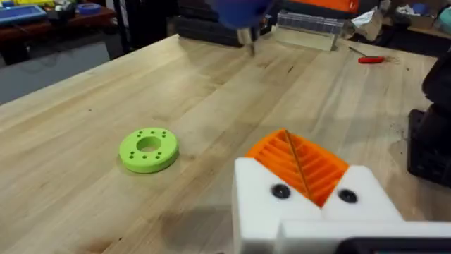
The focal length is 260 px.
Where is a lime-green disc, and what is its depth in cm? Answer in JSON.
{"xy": [143, 161], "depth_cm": 37.1}
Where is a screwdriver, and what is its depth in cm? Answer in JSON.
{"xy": [368, 59], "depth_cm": 72.2}
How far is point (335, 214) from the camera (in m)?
0.103
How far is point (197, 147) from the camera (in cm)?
42.7
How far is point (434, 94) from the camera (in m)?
0.368
